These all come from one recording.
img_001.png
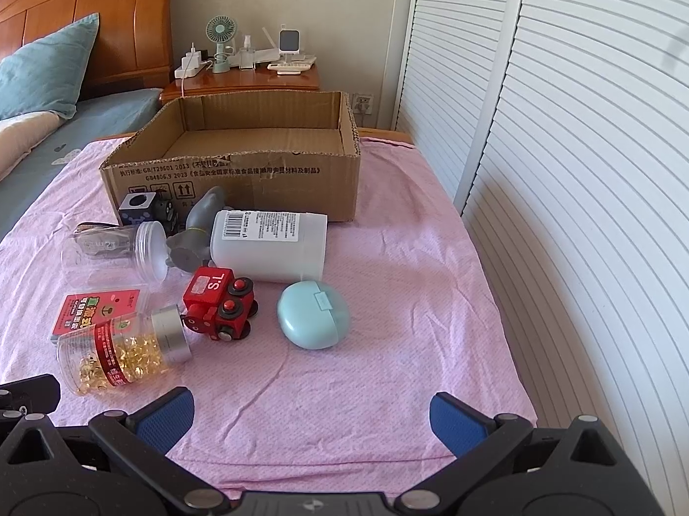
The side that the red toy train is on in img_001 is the left.
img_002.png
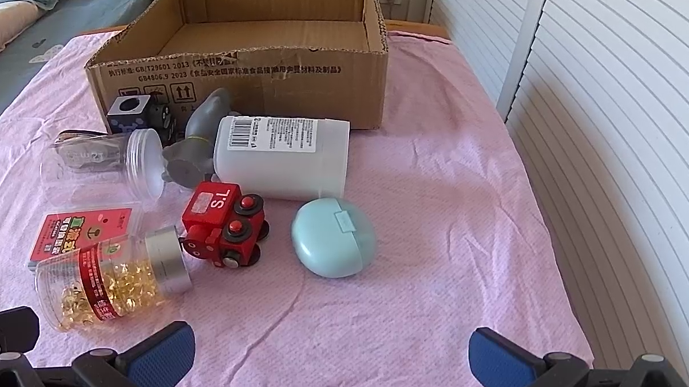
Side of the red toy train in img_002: left.
